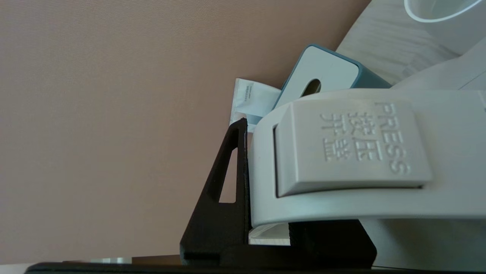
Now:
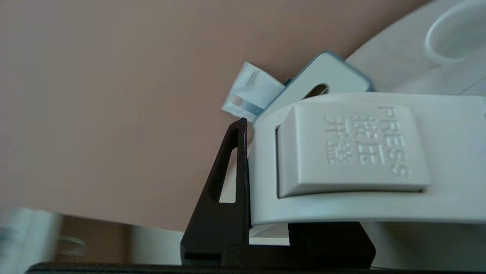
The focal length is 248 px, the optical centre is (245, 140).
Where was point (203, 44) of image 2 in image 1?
[189, 76]
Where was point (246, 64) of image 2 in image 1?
[238, 80]
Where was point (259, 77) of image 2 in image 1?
[255, 89]
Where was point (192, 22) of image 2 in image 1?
[171, 60]
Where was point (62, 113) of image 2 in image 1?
[88, 174]
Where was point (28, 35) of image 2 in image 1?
[39, 119]
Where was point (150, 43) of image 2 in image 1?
[141, 92]
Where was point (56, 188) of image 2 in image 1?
[105, 238]
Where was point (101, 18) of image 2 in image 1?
[91, 85]
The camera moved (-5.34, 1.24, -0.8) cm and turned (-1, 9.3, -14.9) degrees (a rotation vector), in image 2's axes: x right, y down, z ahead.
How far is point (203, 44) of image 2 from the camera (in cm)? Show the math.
Same point in image 1: (189, 76)
Lens distortion: small
With the camera's turn undone = (189, 76) rotated by (1, -9.3, 14.9) degrees = (165, 50)
Disparity in x = 165 - 203 = -38 px
Pixels from centre = 165 - 245 = -80 px
Depth = (focal length · move right - pixels from centre · move ahead) / disparity = (248 · (-5.34) - (-80) · (-0.8)) / (-38) = (-1324.32 - 64) / (-38) = -1388.32 / (-38) = 36.5 cm
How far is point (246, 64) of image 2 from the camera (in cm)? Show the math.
Same point in image 1: (238, 80)
Lens distortion: small
With the camera's turn undone = (238, 80) rotated by (1, -9.3, 14.9) degrees = (214, 70)
Disparity in x = 214 - 246 = -32 px
Pixels from centre = 214 - 245 = -31 px
Depth = (focal length · move right - pixels from centre · move ahead) / disparity = (248 · (-5.34) - (-31) · (-0.8)) / (-32) = (-1324.32 - 24.8) / (-32) = -1349.12 / (-32) = 42.2 cm
